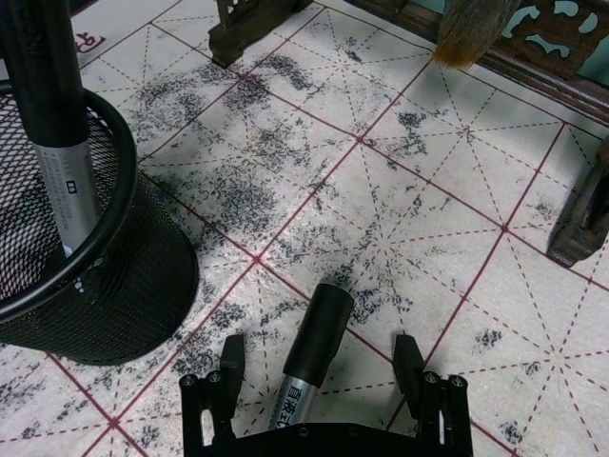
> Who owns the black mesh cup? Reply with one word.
Unknown
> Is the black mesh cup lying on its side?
No, the mesh cup is standing upright.
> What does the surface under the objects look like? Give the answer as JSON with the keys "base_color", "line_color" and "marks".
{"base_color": "white", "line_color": "red", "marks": "black ink smudges"}
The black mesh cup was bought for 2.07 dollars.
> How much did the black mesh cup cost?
2.07 dollars
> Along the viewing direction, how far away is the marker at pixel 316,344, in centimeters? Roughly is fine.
17
